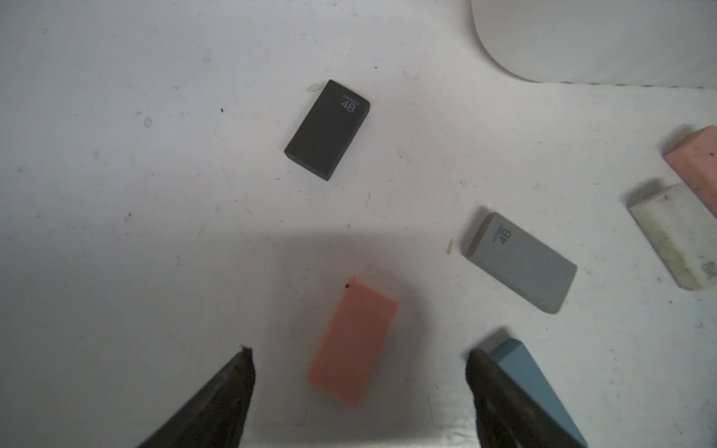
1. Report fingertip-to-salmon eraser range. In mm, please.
13
